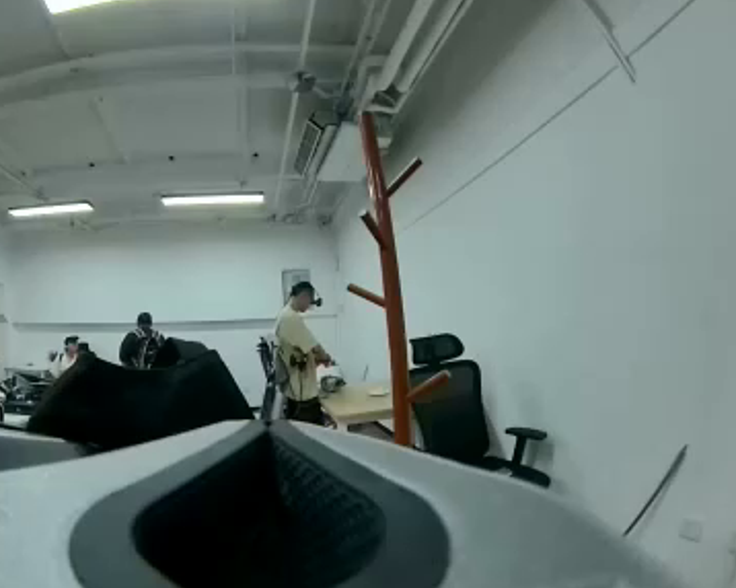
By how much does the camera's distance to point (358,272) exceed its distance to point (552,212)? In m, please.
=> 2.63 m
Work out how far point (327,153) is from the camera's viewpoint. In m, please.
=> 2.78 m
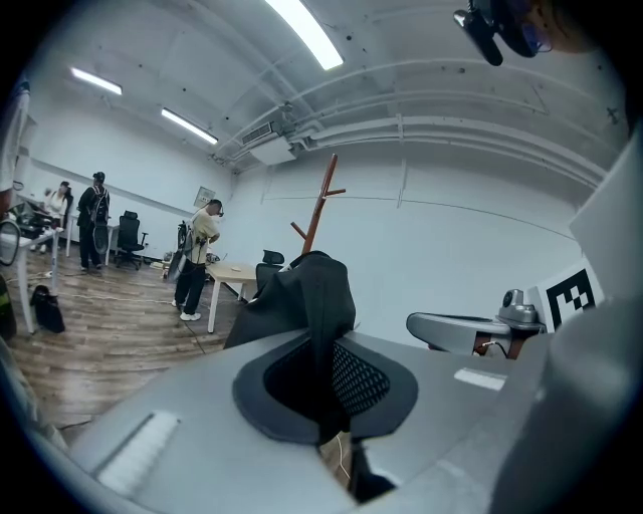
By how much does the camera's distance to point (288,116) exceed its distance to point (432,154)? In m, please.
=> 0.45 m
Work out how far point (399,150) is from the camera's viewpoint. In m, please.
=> 1.68 m
